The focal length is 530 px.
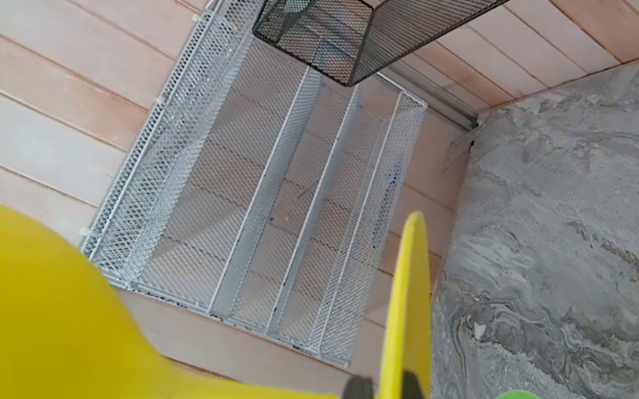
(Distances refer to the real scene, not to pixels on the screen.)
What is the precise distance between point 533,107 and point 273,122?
0.354 meters

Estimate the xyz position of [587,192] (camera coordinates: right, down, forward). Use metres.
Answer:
(0.298, -0.008, 0.562)

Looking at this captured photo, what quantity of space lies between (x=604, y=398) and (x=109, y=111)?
1.989 ft

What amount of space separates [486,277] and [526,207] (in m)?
0.099

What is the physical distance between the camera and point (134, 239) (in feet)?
1.940

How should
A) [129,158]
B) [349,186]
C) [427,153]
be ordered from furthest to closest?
[427,153] > [349,186] > [129,158]

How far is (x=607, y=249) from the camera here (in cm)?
51.7

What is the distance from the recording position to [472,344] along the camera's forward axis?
25.67 inches

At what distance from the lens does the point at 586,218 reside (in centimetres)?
55.2

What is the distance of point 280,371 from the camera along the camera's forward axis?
2.431 ft

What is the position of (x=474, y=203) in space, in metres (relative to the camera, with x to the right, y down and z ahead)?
(0.222, 0.003, 0.746)

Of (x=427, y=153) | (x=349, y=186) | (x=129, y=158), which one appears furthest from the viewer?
(x=427, y=153)

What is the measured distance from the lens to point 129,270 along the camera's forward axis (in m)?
0.578

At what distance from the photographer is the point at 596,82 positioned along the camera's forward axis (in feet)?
1.971

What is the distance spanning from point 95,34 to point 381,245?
0.432m

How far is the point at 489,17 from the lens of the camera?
62.8 centimetres

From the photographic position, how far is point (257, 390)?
0.111 m

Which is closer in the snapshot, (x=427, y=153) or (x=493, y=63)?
(x=493, y=63)

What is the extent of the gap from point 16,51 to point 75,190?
165 millimetres

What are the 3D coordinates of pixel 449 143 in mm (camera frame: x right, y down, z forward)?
(216, -89, 851)

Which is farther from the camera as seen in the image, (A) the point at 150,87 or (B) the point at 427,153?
(B) the point at 427,153

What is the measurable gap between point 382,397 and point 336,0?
0.589m
